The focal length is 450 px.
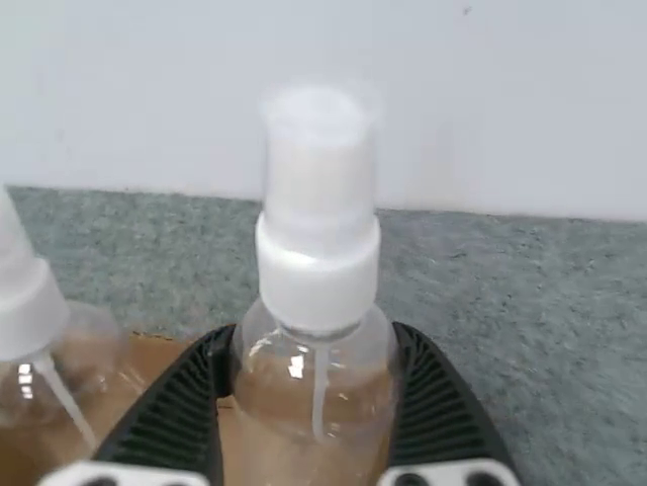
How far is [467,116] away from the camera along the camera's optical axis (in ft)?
0.88

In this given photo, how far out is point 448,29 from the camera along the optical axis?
0.771ft

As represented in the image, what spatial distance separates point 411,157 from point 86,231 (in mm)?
216

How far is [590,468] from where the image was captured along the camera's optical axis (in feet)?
0.72

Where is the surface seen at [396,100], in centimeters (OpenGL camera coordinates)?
(3.7, 8.2, -26.2)

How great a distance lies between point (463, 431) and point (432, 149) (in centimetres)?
22.1

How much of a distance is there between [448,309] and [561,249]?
98 millimetres

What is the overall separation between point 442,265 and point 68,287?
0.765ft

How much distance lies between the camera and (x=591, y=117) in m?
0.27

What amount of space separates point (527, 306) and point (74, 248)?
0.945ft

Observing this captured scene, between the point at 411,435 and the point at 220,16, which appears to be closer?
the point at 411,435

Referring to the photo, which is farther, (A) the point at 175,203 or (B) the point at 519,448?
(A) the point at 175,203

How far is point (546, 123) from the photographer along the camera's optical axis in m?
0.27

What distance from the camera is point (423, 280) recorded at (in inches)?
11.41

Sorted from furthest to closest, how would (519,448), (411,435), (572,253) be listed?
1. (572,253)
2. (519,448)
3. (411,435)

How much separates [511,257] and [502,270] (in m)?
0.01

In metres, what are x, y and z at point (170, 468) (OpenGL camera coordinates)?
(-0.028, -0.039, -0.080)

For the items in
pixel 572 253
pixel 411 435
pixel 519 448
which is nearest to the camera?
pixel 411 435

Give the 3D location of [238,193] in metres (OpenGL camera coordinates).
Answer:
(-0.064, 0.034, -0.311)

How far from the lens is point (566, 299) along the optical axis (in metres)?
0.28

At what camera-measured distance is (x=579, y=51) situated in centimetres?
24.1

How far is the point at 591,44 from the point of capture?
0.24 meters

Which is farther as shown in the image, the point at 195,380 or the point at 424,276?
the point at 424,276
